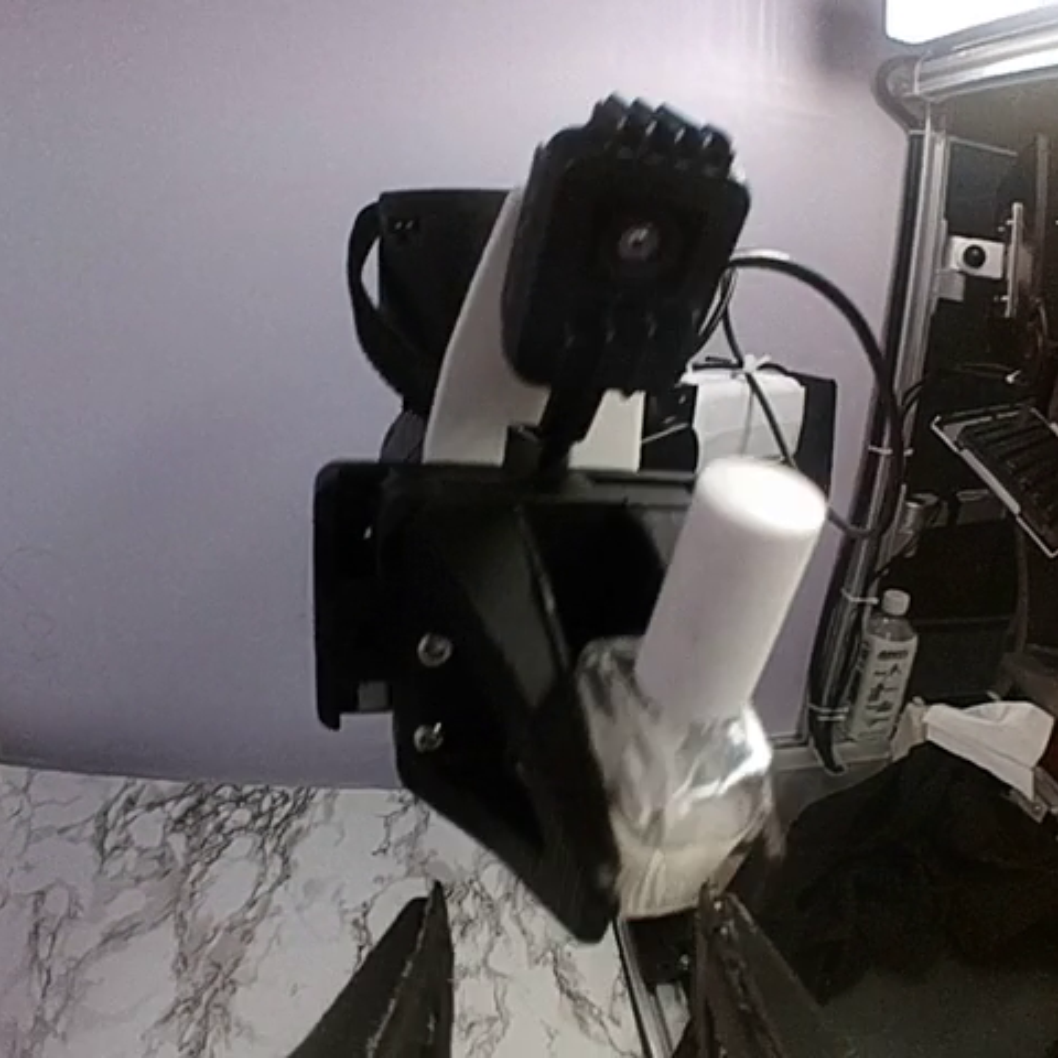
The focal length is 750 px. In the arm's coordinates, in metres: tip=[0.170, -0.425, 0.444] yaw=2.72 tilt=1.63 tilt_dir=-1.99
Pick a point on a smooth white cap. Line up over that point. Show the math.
Smooth white cap: pixel (754, 519)
Spot straight below the gripper: (572, 930)
Offset right in the image ≈ 0.016 m
Offset up in the image ≈ 0.007 m
Image right, in the arm's axes = (cos(yaw), sin(yaw)) = (cos(2.72), sin(2.72)) = (-0.912, 0.409)
Image up, in the arm's axes = (-sin(yaw), cos(yaw)) = (-0.409, -0.912)
Move = offset right × image right + offset up × image up = 0.016 × (-0.912, 0.409) + 0.007 × (-0.409, -0.912) = (-0.017, 0.000) m
New position = tip + move = (0.170, -0.425) + (-0.017, 0.000) = (0.153, -0.425) m
Length of the move = √((-0.017)² + 0.000²) = 0.017 m
Lined up before moving (within 0.02 m)? 0.017 < 0.02, so yes
